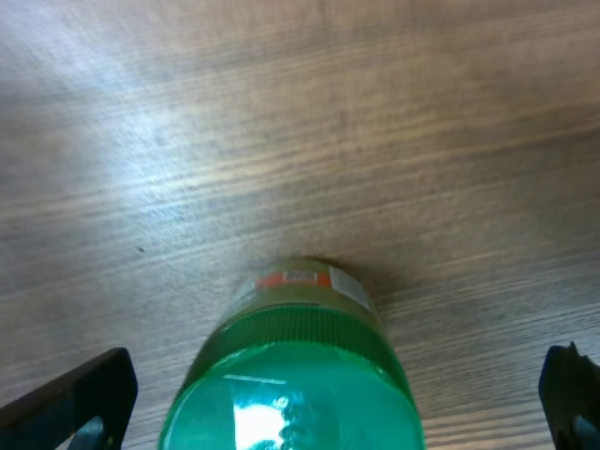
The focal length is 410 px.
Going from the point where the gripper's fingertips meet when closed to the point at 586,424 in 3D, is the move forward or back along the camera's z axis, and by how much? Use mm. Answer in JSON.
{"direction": "back", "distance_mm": 20}

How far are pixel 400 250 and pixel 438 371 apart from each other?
0.201ft

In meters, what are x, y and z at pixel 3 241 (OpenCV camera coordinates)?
(-0.125, 0.007, 0.183)

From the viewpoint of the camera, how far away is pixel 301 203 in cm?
17.4

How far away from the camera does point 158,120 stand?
0.565 feet

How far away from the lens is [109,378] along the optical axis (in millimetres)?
90

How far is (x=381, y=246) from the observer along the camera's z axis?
6.89 inches

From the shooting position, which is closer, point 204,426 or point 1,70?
point 204,426

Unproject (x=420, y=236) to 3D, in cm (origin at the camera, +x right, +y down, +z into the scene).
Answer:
(5.3, 0.5, 17.4)

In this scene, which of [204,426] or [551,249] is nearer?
[204,426]

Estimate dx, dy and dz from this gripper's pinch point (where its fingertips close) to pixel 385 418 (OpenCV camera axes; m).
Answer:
(0.012, 0.013, 0.001)

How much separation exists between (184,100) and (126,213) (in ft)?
0.175

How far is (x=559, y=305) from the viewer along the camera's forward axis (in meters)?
0.175

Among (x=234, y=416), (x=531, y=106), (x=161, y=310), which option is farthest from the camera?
(x=161, y=310)

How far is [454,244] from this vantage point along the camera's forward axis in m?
0.174

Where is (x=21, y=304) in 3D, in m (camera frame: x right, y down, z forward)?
(-0.120, 0.035, 0.187)

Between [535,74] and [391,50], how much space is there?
0.203 ft

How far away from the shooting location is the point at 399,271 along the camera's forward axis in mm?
177

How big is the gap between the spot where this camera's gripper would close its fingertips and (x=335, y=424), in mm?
14

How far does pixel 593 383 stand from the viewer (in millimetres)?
71

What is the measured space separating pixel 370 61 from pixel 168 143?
90 millimetres

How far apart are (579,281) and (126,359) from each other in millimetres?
184

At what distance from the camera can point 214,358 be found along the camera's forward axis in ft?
0.326

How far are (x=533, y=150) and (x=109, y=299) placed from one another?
0.195 m

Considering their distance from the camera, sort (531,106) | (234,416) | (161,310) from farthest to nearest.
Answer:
(161,310)
(531,106)
(234,416)

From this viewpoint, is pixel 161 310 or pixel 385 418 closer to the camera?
pixel 385 418

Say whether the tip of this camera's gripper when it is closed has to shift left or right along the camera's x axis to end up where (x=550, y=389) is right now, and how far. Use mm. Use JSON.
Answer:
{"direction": "right", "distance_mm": 48}
